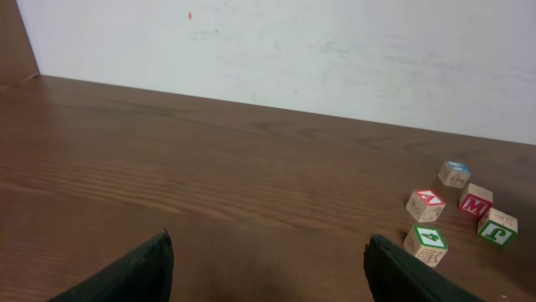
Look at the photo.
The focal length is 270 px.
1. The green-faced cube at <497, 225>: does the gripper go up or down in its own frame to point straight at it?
Down.
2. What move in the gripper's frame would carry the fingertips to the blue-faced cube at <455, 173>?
Right: 28.8 cm, down: 14.3 cm and forward: 29.2 cm.
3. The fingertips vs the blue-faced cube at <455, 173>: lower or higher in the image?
Lower.
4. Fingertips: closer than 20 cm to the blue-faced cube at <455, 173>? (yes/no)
No.
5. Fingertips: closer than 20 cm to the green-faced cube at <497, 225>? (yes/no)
No.
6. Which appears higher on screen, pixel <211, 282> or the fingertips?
The fingertips.
